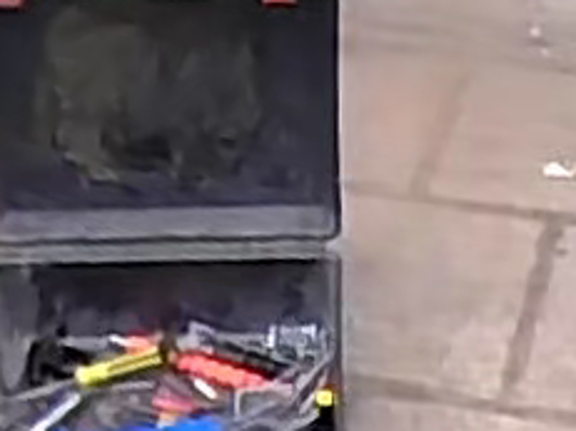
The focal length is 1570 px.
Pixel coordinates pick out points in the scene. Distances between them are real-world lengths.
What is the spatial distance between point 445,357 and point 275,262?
0.522 ft

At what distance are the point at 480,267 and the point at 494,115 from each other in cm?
21.9

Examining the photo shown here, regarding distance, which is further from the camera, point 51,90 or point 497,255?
point 497,255

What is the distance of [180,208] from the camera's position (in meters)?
1.232

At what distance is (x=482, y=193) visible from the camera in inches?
55.55

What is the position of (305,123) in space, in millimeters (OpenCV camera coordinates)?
(13, -70, 1200)

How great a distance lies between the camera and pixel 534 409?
1203 mm

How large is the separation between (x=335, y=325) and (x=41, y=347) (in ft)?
0.746

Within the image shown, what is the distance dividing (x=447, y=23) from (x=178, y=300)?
21.14 inches

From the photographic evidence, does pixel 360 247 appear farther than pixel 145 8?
Yes

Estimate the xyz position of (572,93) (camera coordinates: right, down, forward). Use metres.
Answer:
(0.281, -0.121, 1.542)

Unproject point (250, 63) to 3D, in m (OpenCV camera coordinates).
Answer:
(-0.028, -0.113, 1.166)

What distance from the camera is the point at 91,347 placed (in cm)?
124.9

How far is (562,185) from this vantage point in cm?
140.9

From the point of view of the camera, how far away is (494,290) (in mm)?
1312

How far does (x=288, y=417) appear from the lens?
1.136 meters

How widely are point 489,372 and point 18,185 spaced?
1.295 ft

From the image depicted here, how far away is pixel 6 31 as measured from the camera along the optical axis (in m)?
1.143

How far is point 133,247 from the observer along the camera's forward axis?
1.211 m

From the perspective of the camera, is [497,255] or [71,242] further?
[497,255]

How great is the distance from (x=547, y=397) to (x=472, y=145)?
12.77 inches
